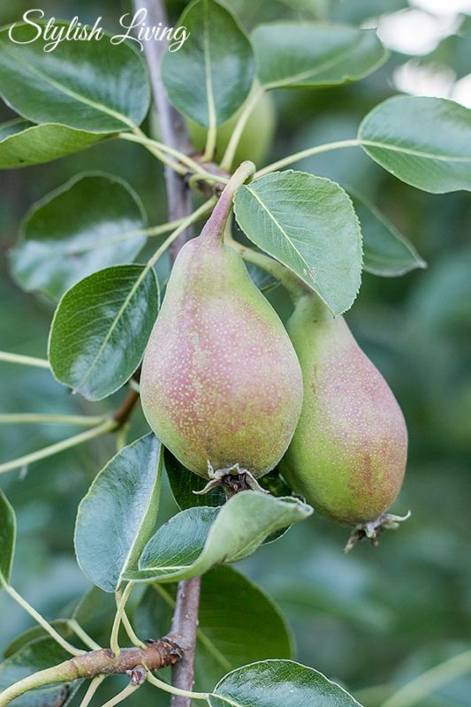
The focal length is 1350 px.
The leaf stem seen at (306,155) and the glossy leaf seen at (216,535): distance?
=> roughly 6 in
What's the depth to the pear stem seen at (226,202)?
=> roughly 15 in
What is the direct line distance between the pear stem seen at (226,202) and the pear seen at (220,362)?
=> roughly 2 in
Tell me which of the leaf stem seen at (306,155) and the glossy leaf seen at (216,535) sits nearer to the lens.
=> the glossy leaf
